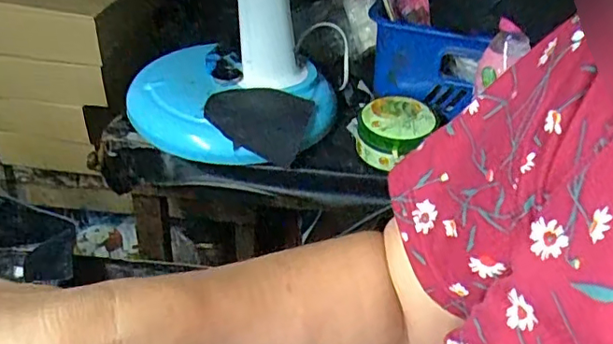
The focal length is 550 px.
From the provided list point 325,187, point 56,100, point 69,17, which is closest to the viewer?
point 325,187

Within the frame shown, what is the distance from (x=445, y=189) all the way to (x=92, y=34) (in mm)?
700

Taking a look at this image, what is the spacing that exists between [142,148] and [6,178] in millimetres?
414

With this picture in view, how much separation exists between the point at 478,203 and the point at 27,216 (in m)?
0.355

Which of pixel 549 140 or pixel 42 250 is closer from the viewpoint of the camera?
pixel 549 140

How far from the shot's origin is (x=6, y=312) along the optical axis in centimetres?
25.8

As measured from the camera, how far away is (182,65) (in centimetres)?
79.1

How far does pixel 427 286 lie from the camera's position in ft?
1.045

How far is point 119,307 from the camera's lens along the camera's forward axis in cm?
27.3

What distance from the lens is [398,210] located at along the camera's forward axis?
33.2cm

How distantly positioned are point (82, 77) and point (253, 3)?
31.5 cm

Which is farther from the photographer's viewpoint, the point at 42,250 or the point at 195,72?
the point at 195,72

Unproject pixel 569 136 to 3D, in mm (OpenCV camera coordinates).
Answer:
(106, -14, 222)

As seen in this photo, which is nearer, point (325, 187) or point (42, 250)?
point (42, 250)

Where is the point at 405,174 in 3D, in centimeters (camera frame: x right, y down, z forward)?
(5.9, 0.1, 33.2)

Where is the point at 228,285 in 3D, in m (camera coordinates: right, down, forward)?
(-0.044, 0.064, 0.310)

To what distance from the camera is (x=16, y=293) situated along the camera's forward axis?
27.6 cm

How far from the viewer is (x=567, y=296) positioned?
0.699 feet

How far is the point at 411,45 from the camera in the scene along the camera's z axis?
2.371 ft

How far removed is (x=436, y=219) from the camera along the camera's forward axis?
311mm

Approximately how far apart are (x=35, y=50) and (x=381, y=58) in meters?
0.524

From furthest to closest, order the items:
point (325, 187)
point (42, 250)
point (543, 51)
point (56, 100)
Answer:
1. point (56, 100)
2. point (325, 187)
3. point (42, 250)
4. point (543, 51)

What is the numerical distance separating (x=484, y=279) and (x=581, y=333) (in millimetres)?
80
